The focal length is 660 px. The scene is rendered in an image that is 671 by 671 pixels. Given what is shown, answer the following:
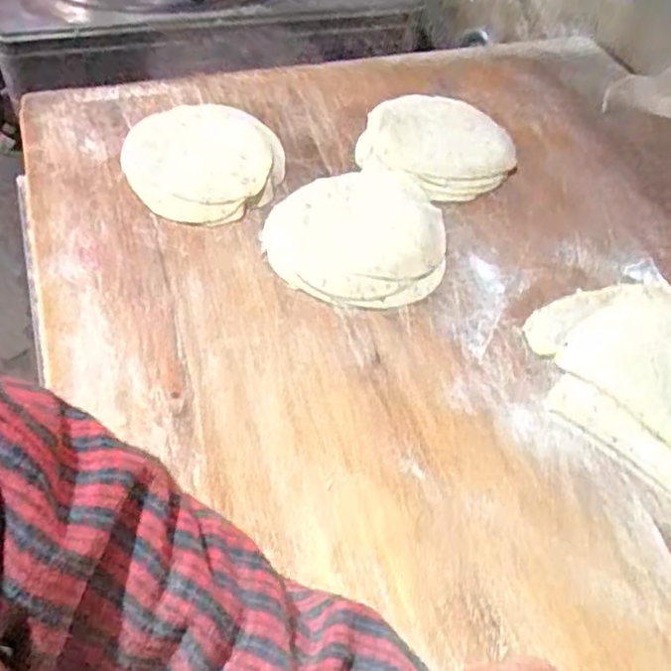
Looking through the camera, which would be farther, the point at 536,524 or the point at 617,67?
the point at 617,67

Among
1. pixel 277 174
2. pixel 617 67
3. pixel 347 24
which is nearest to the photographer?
pixel 277 174

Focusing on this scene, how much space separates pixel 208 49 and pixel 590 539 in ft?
3.651

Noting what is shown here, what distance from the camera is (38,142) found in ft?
2.407

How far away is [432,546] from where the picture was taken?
48.0 centimetres

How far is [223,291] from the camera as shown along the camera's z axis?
0.617 m

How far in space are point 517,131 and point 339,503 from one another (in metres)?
0.517

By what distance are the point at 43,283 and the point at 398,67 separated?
1.738 ft

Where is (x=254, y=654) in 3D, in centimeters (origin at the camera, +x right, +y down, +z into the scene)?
(-3.8, 14.8, 30.6)

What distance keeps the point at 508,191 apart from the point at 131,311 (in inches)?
16.43

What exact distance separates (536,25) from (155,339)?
800 mm

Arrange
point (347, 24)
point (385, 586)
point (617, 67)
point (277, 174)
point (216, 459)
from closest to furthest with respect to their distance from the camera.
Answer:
point (385, 586)
point (216, 459)
point (277, 174)
point (617, 67)
point (347, 24)

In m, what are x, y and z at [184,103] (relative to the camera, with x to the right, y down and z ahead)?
(-0.184, -0.282, 0.801)

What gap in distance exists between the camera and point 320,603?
0.368m

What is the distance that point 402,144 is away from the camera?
28.93 inches

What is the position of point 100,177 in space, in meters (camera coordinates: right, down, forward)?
(-0.251, -0.169, 0.703)

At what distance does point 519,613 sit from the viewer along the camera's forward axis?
17.86 inches

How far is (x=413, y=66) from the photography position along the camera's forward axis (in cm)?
87.3

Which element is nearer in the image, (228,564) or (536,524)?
(228,564)

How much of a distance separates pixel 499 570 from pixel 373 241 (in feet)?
1.038

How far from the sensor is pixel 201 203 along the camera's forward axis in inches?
26.30

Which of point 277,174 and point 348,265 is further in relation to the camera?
point 277,174

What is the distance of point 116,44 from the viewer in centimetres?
122.9
